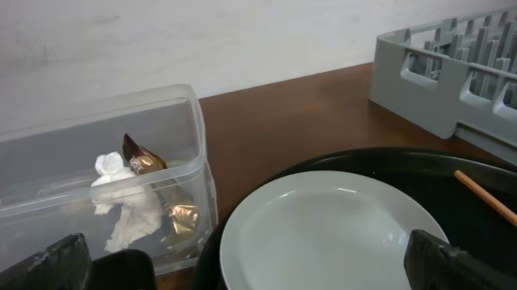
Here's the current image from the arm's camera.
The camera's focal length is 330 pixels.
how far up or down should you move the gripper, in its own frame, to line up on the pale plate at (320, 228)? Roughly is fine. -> 15 cm down.
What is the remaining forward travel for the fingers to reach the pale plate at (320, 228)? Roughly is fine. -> 17 cm.
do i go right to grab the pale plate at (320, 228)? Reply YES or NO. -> YES.
